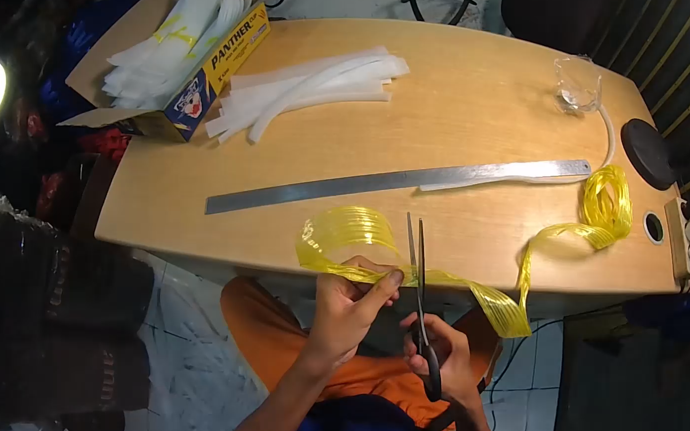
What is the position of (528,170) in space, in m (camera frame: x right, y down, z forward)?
(0.279, -0.074, 0.409)

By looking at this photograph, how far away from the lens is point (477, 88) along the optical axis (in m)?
0.488

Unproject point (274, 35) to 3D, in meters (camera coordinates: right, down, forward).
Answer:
(-0.175, -0.413, 0.607)

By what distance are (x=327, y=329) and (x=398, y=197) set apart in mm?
213

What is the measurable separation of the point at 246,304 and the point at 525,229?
58.1 cm

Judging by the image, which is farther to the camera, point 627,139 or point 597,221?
point 627,139

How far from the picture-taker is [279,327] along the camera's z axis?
620 millimetres

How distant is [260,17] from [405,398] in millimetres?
836

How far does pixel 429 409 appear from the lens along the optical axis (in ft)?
1.473

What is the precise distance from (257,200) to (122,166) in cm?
34.3

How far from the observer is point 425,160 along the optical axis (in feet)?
1.423

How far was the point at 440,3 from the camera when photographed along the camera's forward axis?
1.103m

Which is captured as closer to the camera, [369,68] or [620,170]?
[620,170]

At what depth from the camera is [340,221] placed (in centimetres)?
24.7

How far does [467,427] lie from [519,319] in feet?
0.540

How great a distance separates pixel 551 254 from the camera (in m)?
0.357

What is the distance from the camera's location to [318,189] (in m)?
0.437

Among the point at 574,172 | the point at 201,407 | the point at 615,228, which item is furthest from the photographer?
the point at 201,407

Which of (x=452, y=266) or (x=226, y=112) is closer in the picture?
(x=452, y=266)

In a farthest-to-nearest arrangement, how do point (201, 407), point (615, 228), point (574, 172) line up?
1. point (201, 407)
2. point (574, 172)
3. point (615, 228)

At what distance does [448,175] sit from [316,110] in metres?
0.239

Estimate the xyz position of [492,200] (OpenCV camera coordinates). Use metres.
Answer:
(0.209, -0.024, 0.401)

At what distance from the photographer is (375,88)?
1.604ft
